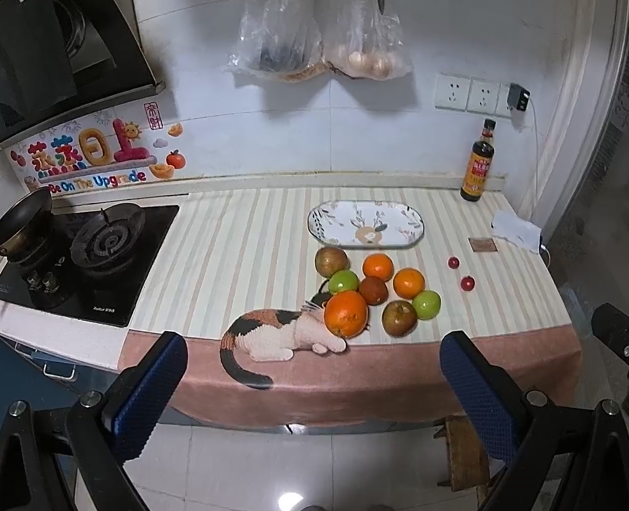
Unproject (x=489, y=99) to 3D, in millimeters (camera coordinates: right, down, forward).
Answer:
(444, -390, 608)

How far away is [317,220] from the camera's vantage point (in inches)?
28.41

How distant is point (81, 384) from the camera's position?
1.854 feet

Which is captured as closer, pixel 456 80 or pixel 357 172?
pixel 456 80

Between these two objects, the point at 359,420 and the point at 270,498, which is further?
the point at 270,498

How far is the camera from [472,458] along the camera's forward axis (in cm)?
78.7

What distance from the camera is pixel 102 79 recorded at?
48.9 cm

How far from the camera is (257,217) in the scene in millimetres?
760

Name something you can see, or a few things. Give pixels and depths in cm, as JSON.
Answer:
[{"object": "gas stove", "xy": [106, 249], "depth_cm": 67.0}]

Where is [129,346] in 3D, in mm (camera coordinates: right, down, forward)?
(-369, 186, 513)

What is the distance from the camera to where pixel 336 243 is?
26.60 inches

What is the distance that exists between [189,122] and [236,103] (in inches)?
5.54

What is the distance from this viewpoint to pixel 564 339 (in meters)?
0.475

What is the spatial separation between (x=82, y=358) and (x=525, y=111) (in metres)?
1.177

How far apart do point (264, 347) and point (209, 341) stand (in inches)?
4.12

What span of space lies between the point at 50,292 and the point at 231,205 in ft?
1.907

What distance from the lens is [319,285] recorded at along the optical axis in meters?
0.613

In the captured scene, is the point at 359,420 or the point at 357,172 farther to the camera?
the point at 357,172
